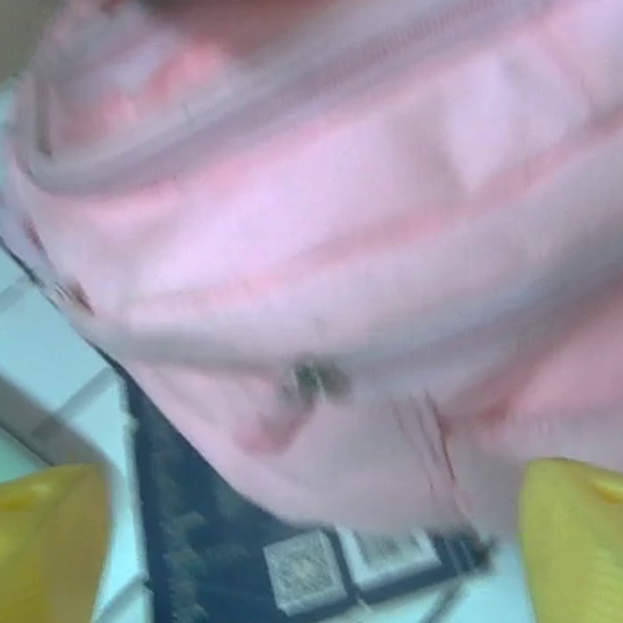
do i go right to grab the backpack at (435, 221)? Answer: yes
Gripper-frame vertical error to the backpack? Use millimetres. Answer: Looking through the wrist camera, the vertical separation between the gripper's forward line and the backpack is 5 mm up.
How far away is the navy book at (239, 580) from the hand's fingertips? Use millimetres. Answer: The Euclidean distance from the gripper fingertips to the navy book at (239, 580) is 219 mm.
If the end effector travels 52 mm straight along where it's pointed, does it stop short of the backpack? Answer: yes
